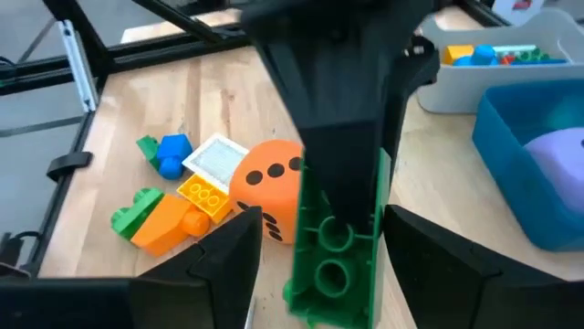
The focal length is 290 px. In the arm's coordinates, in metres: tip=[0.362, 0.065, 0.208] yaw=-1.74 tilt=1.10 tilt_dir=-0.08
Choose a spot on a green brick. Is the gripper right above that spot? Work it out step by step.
Green brick: pixel (337, 242)
Where the gripper would land: (321, 216)
Gap right in the image ~ 0.005 m
Gap up in the image ~ -0.007 m
Image right, in the arm's axes = (cos(yaw), sin(yaw)) = (cos(-1.74), sin(-1.74)) = (-0.168, -0.986)
Image up, in the arm's axes = (-sin(yaw), cos(yaw)) = (0.986, -0.168)
Move = gap right * image right + gap up * image up = 0.005 * (-0.168, -0.986) + (-0.007) * (0.986, -0.168) = (-0.008, -0.004) m
Target = tip + move = (0.362, 0.065) + (-0.008, -0.004) = (0.354, 0.061) m
Length of the move = sqrt((-0.008)**2 + (-0.004)**2) = 0.009 m
Lined up (within 0.02 m)? 0.009 < 0.02, so yes
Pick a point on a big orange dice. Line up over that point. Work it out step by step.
Big orange dice: pixel (270, 185)
Where the gripper would land: (321, 216)
Gap right in the image ~ -0.050 m
Gap up in the image ~ 0.110 m
Image right, in the arm's axes = (cos(yaw), sin(yaw)) = (cos(-1.74), sin(-1.74)) = (-0.168, -0.986)
Image up, in the arm's axes = (-sin(yaw), cos(yaw)) = (0.986, -0.168)
Move = gap right * image right + gap up * image up = -0.050 * (-0.168, -0.986) + 0.110 * (0.986, -0.168) = (0.117, 0.031) m
Target = tip + move = (0.362, 0.065) + (0.117, 0.031) = (0.479, 0.096) m
Length of the move = sqrt(0.117**2 + 0.031**2) = 0.121 m
Lined up before moving (within 0.02 m)? 0.121 >= 0.02, so no
